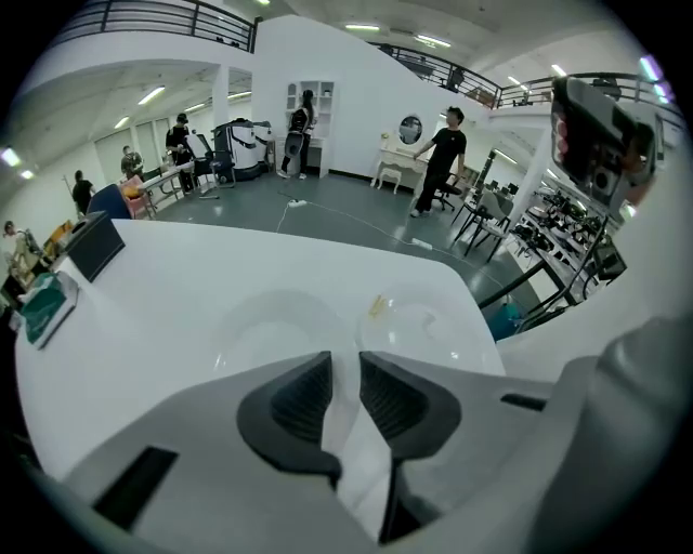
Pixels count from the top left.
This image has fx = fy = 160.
Prompt: Is the surface at [375, 187] more remote from the camera than the surface at [380, 201]? Yes or no?
Response: Yes

Prompt: Need to know the nearer one: the surface at [205, 188] or the surface at [216, 153].
Response: The surface at [216, 153], I think.

Prompt: If I'm looking through this camera, how far away is the surface at [258, 140]?
Response: The depth is 243 cm.

Prompt: What distance is the surface at [233, 154] from the camera at?
Response: 210 cm.

Prompt: camera to the surface at [244, 190] distance pls
Response: 220 cm, roughly.

